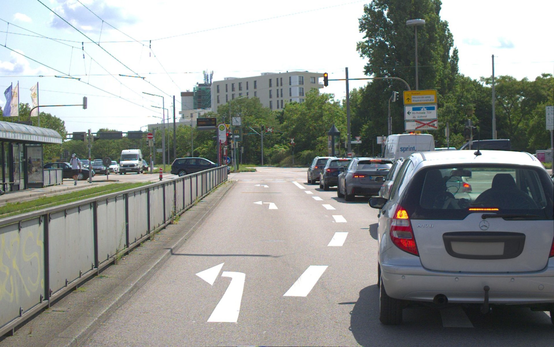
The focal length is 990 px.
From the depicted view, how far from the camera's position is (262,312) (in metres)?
9.77

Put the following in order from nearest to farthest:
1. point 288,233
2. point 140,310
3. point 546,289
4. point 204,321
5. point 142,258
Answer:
point 546,289 → point 204,321 → point 140,310 → point 142,258 → point 288,233

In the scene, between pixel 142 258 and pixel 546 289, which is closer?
pixel 546 289

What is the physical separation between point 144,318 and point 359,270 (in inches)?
183

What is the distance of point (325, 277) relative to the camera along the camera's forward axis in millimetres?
12593

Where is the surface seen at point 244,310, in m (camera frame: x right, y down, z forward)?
(-0.30, 1.39, 9.90)

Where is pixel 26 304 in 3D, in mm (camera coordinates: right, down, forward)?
(-2025, 1088, 8069)

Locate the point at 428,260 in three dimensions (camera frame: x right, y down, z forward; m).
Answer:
(1.27, 0.74, 8.17)

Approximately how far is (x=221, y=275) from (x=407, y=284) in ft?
16.1

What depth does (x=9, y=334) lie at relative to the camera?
7525 mm

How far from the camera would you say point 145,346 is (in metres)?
7.98

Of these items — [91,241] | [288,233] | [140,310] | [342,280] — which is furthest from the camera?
[288,233]

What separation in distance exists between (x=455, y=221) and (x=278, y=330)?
1.87 metres

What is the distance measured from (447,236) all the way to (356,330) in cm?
132

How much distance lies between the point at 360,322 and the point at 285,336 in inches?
39.7

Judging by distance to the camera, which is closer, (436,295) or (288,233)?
(436,295)

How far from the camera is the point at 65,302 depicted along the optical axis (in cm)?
950

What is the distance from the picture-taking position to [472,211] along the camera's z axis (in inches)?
363

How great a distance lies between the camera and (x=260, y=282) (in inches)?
474

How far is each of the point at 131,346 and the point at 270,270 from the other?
545cm

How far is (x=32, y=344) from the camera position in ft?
24.8

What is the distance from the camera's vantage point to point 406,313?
8.39 meters
